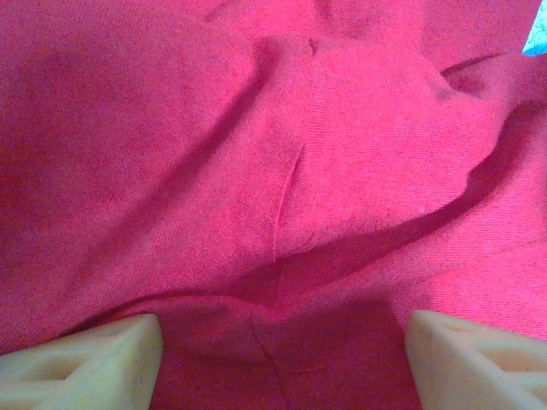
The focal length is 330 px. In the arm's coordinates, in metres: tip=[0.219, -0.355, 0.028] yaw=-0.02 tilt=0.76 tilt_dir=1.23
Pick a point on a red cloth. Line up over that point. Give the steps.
Red cloth: at (267, 174)
Where the gripper would land: (282, 327)
Gap right in the image ≈ -0.008 m
Gap up in the image ≈ 0.041 m
Image right, in the arm's axes = (cos(yaw), sin(yaw)) = (cos(-0.02), sin(-0.02)) = (1.000, -0.020)
Image up, in the arm's axes = (-sin(yaw), cos(yaw)) = (0.020, 1.000)
Move = gap right × image right + gap up × image up = -0.008 × (1.000, -0.020) + 0.041 × (0.020, 1.000) = (-0.007, 0.041) m
Goal = tip + move = (0.219, -0.355) + (-0.007, 0.041) = (0.212, -0.314) m
Distance to move = √((-0.007)² + 0.041²) = 0.042 m
Already lined up (within 0.02 m)? 0.042 ≥ 0.02, so no
